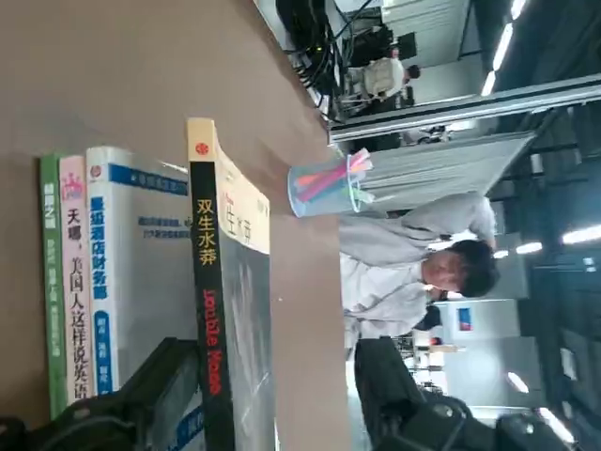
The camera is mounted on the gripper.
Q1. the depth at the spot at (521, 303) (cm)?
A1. 555.3 cm from the camera.

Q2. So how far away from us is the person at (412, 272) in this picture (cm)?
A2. I'd say 129.0 cm.

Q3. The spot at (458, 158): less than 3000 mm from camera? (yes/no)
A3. no

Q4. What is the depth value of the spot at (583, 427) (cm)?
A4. That's 494.1 cm.

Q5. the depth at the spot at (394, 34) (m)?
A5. The depth is 5.664 m.

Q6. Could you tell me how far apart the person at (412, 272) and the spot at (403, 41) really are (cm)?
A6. Somewhere around 509.0 cm.

